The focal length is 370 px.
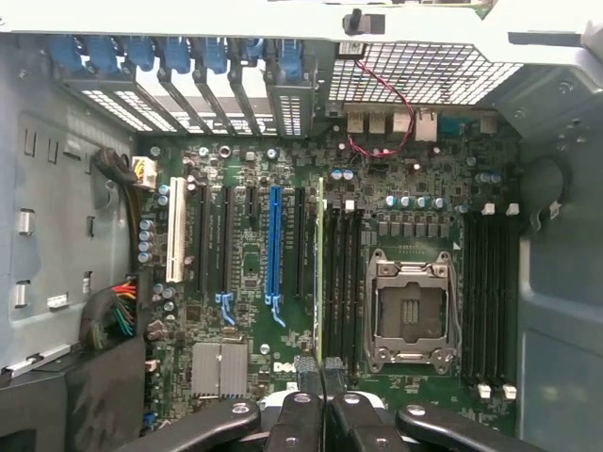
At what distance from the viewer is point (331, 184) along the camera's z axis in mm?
315

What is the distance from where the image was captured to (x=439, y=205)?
307 millimetres

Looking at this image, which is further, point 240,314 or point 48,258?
point 240,314

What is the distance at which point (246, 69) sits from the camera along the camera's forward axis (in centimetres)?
21.0

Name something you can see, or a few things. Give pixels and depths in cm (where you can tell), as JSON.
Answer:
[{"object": "ram", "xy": [320, 264]}, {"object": "CPU socket", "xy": [411, 311], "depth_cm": 30.9}]

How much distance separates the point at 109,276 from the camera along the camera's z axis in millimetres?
282

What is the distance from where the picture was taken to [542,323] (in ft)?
0.921

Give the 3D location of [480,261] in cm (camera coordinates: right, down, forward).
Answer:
(15.1, 2.6, 31.1)

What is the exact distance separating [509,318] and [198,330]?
0.859ft

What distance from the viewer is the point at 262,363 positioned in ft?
1.020

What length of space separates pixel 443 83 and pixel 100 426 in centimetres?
30.9

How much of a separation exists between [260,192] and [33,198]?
161mm

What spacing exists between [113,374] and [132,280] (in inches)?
2.95

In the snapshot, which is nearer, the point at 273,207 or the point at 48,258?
the point at 48,258

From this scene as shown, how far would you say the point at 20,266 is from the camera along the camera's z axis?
19.3cm

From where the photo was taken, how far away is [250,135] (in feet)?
1.026

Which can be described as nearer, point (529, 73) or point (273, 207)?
point (529, 73)

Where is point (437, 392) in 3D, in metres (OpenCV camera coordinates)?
(0.115, 0.136, 0.309)
